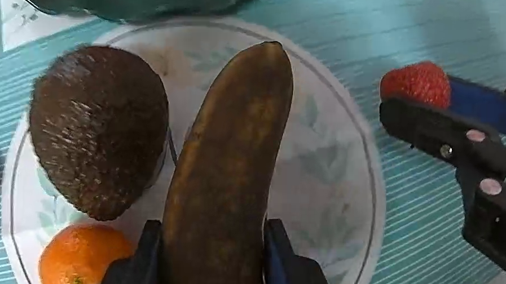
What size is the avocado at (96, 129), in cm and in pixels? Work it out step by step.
True span ~ 6.1 cm
Endpoints: (47, 179), (155, 71)
Span in the image = sqrt((155 - 47)**2 + (179 - 71)**2) = 153 px
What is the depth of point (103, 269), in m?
0.12
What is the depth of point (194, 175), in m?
0.10
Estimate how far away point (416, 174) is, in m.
0.17
